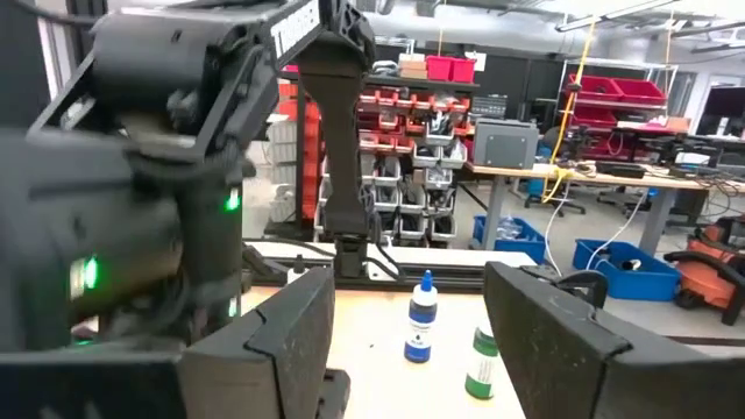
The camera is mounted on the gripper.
(1) need to line up on the green bottle located at column 482, row 366, how much each way
A rough figure will do.
Solution: 0.10 m right, then 0.24 m down
